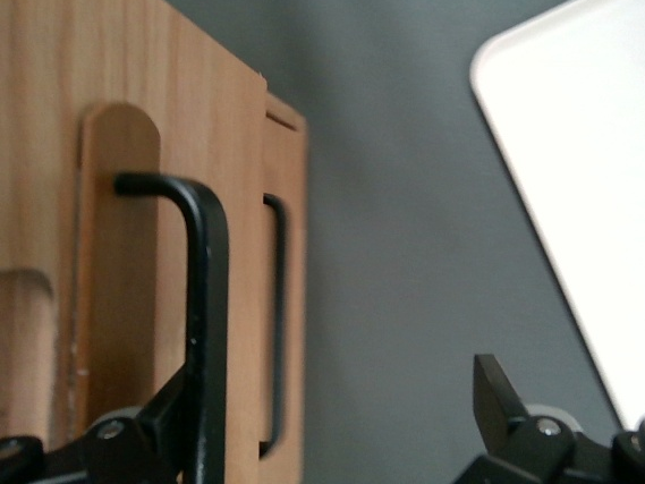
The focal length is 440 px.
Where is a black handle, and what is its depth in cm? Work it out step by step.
Pixel: (273, 201)
Edge pixels: (272, 448), (275, 196)
Apparent size = √((275 - 272)² + (448 - 196)²) = 252 px
Physical size ≈ 16.3 cm
Distance from the camera = focal length × physical size / apparent size = 440 × 16.3 / 252 = 28.5 cm
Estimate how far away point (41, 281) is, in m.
0.127
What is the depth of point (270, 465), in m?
0.325
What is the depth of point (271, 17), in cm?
40.7
